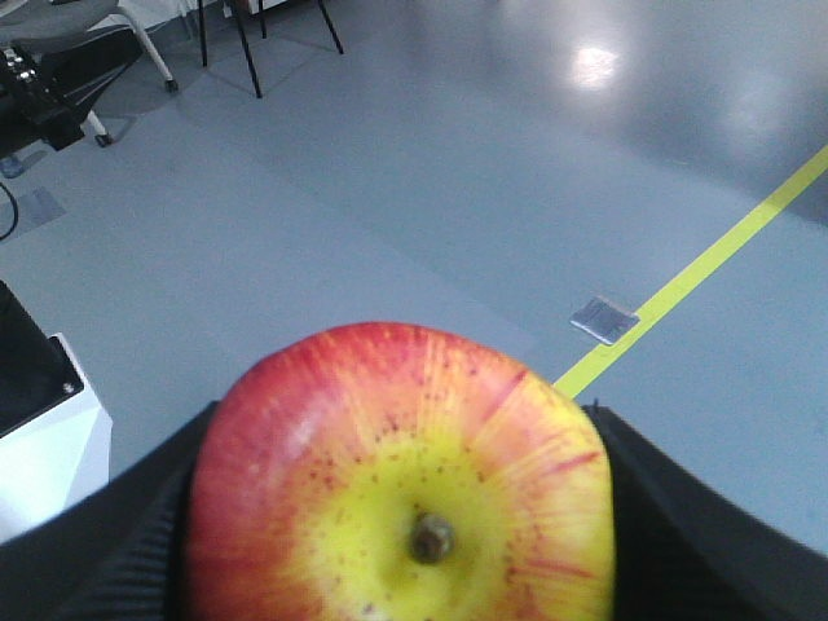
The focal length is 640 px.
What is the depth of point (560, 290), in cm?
163.1
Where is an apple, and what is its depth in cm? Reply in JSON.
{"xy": [392, 472], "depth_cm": 9.0}
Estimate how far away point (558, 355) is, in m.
1.48
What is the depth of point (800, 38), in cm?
248.0
